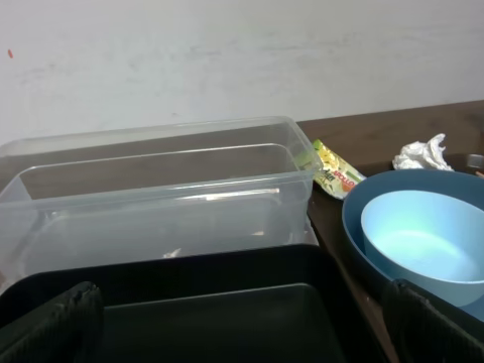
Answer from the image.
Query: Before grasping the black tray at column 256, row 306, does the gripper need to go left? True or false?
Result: False
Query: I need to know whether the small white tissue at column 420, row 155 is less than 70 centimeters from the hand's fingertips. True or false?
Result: True
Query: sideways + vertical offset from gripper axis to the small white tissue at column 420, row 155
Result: Right 23.7 centimeters, down 8.5 centimeters
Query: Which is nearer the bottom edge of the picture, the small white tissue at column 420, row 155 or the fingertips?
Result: The fingertips
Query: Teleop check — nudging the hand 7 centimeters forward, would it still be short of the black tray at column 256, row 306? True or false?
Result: True
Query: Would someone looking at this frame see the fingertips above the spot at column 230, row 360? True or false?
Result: True
